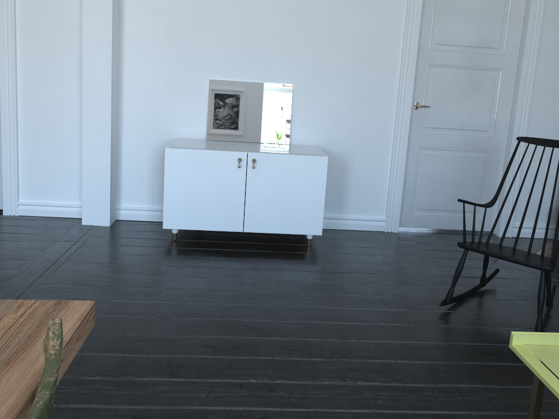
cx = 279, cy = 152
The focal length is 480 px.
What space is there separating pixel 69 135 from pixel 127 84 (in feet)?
2.12

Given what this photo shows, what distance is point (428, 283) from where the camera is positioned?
126 inches

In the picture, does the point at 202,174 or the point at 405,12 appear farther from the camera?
the point at 405,12

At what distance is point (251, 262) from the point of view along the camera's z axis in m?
3.37

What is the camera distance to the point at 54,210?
13.3 feet

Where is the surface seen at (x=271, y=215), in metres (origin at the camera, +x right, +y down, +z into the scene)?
(-0.06, 0.48, 3.62)

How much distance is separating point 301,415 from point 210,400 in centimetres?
37

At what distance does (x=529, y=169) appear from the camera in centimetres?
428

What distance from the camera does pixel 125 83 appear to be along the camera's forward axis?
156 inches

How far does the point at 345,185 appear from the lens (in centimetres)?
420

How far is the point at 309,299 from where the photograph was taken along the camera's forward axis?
285cm

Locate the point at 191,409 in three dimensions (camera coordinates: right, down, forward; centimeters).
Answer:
(-34, 99, 185)

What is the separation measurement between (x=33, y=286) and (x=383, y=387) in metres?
2.03

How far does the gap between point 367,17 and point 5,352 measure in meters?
3.63

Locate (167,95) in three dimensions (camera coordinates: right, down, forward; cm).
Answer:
(-93, -47, 399)

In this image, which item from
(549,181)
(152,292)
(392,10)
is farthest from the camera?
(549,181)

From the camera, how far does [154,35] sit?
3.91 m

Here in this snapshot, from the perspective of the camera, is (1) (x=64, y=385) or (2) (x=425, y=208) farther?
(2) (x=425, y=208)

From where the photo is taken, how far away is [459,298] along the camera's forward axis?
2950mm

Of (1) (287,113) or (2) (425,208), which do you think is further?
(2) (425,208)

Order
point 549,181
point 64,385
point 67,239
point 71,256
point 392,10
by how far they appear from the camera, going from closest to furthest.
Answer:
1. point 64,385
2. point 71,256
3. point 67,239
4. point 392,10
5. point 549,181

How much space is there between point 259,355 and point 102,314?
89cm

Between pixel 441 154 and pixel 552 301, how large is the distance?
1.65m
